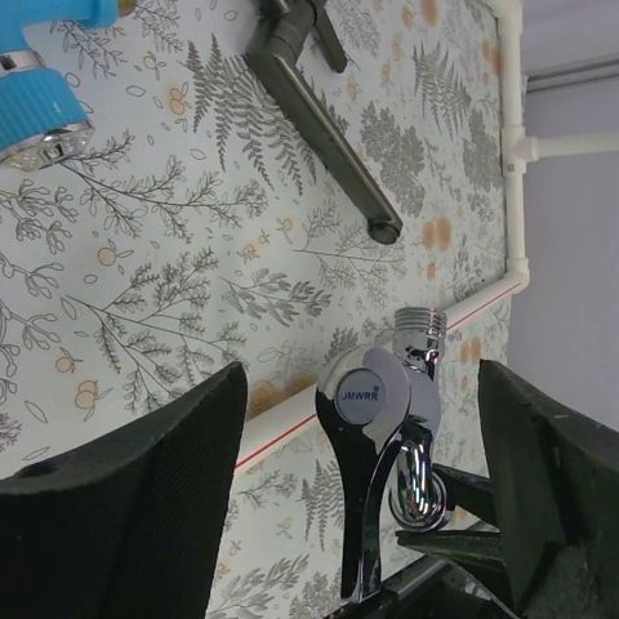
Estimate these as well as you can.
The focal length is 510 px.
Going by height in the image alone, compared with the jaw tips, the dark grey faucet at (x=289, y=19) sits higher.
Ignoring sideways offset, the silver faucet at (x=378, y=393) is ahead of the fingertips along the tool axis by 7 millimetres.
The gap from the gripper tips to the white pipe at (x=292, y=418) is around 193 millimetres.
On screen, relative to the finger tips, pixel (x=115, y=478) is lower.
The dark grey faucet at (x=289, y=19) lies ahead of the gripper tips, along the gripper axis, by 259 millimetres.
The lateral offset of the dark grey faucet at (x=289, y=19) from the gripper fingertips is 47 millimetres to the left.
